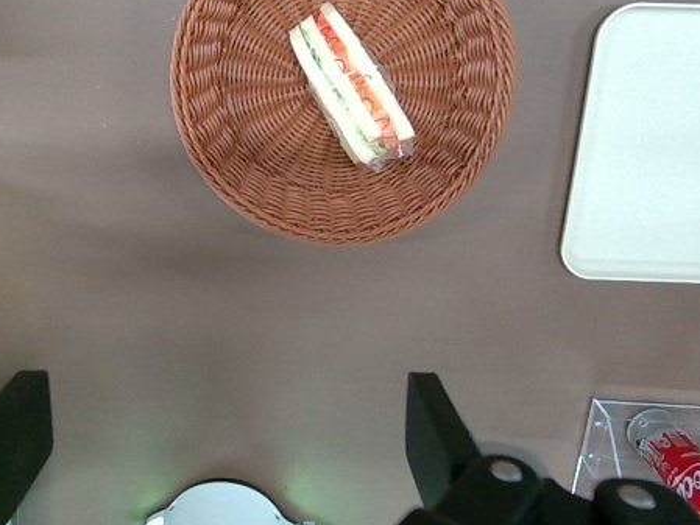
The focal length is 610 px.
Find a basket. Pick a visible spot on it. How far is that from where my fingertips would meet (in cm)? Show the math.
Where the fingertips would meet: at (233, 380), depth ≈ 16.3 cm
Basket: at (421, 3), depth ≈ 53.4 cm
Ahead = object depth − fingertip depth = 53.4 − 16.3 = 37.1 cm
Right of the fingertips ≈ 13.9 cm
Down from the fingertips ≈ -21.5 cm
Distance = √(ahead² + right² + down²) = √(37.1² + 13.9² + (-21.5)²) = 45.1 cm
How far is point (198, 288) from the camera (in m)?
0.641
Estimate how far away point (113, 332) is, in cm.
66.2
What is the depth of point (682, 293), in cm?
61.3
